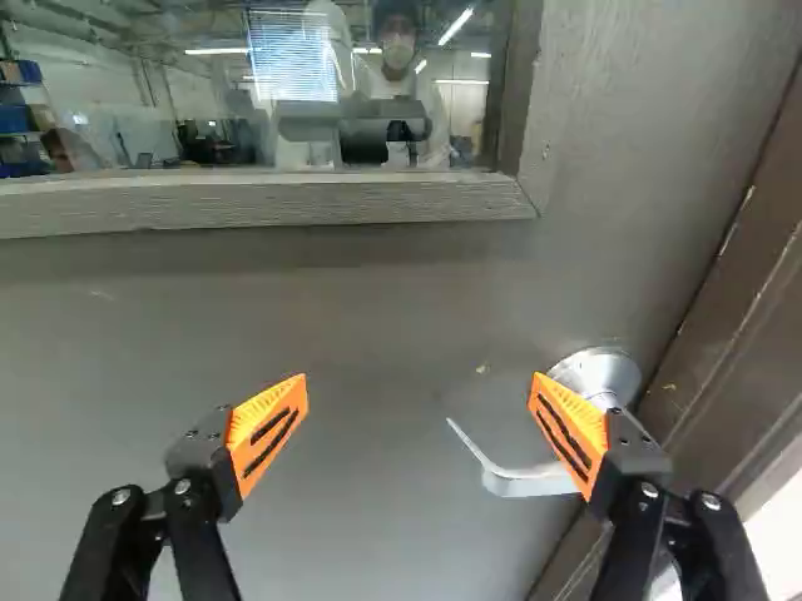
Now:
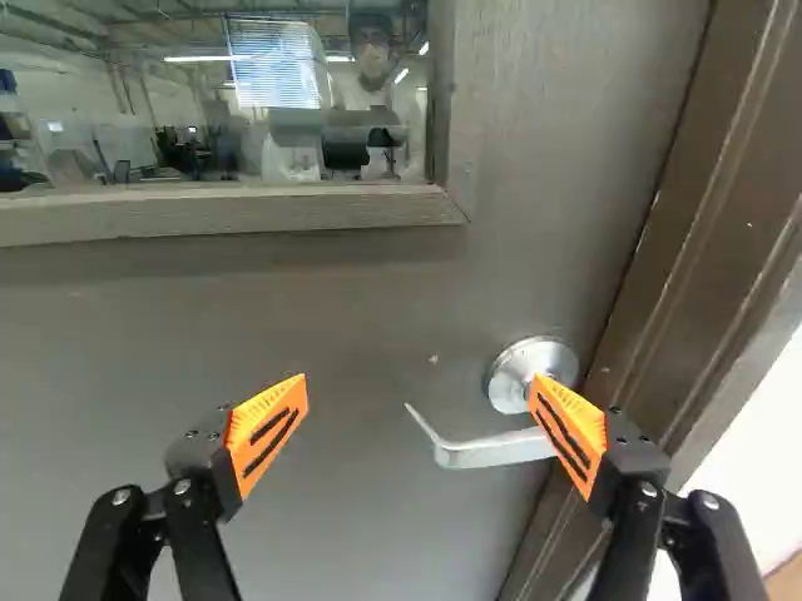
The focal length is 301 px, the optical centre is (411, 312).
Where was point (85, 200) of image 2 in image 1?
[101, 185]
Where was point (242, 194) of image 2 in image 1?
[281, 181]
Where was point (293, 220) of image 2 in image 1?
[339, 212]
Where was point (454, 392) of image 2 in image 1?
[498, 406]
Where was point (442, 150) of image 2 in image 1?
[515, 131]
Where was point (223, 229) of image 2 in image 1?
[258, 222]
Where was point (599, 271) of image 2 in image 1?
[675, 276]
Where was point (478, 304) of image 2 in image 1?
[535, 311]
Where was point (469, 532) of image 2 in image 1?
[497, 549]
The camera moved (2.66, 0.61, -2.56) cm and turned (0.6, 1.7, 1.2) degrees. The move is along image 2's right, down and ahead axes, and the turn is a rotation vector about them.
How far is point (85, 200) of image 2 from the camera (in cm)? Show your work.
Match in image 1: (101, 185)
Lens distortion: too large to triangulate
Depth by eye ~ 15.4 cm
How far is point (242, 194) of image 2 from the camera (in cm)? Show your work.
Match in image 1: (281, 181)
Lens distortion: small
Without the rotation = (281, 181) rotated by (-0.6, -1.7, -1.2) degrees = (268, 186)
Disparity in x = 268 - 242 = 26 px
Pixels from centre = 268 - 411 = -143 px
Depth = (focal length * move right - pixels from centre * move ahead) / disparity = (301 * 2.66 - (-143) * (-2.56)) / 26 = (800.66 - 366.08) / 26 = 434.58 / 26 = 16.7 cm
